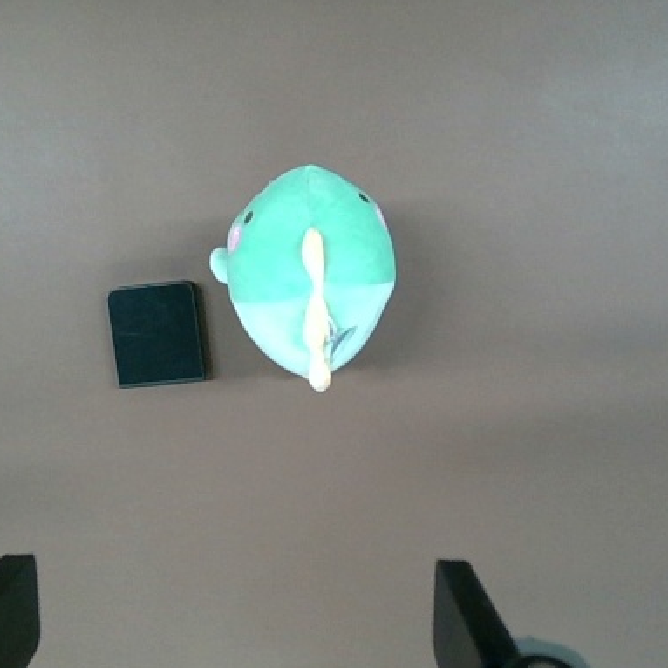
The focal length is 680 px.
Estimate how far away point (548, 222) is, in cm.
54.9
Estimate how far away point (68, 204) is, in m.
0.555
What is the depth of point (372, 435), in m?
0.578
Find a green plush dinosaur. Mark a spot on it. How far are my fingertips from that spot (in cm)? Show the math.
Where the fingertips would meet: pixel (242, 576), depth ≈ 16.4 cm
Green plush dinosaur: pixel (304, 265), depth ≈ 37.6 cm
Ahead = object depth - fingertip depth = 37.6 - 16.4 = 21.2 cm
Right of the fingertips ≈ 2.0 cm
Down from the fingertips ≈ -9.6 cm
Distance = sqrt(ahead^2 + right^2 + down^2) = sqrt(21.2^2 + 2.0^2 + (-9.6)^2) = 23.4 cm
